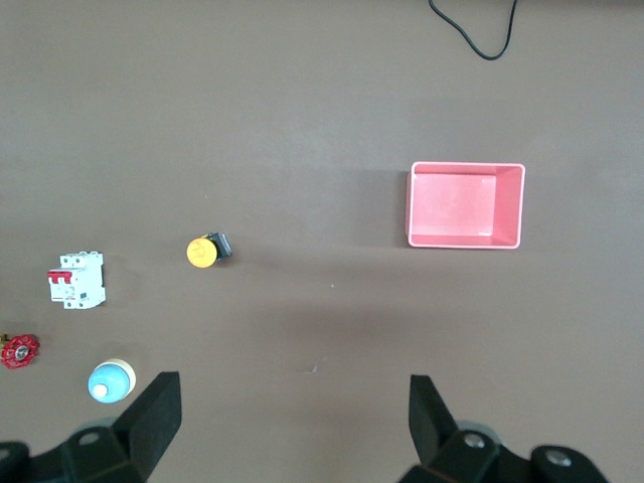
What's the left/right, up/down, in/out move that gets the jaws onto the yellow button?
14.3 centimeters to the left / 1.0 centimeters up / 34.4 centimeters forward.
